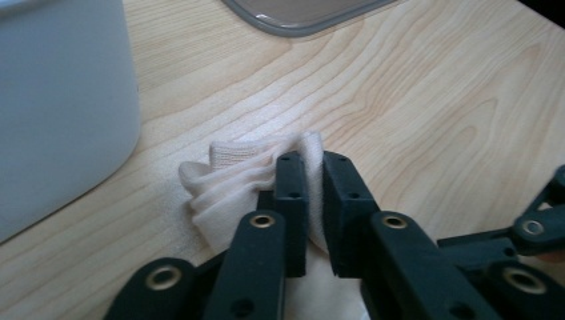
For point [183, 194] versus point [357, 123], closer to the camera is point [183, 194].
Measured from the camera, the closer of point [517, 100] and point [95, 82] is point [95, 82].
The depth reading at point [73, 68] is 3in.
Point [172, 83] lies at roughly 6in from the camera.
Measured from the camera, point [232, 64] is 7in away.
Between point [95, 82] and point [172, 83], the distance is 3in.
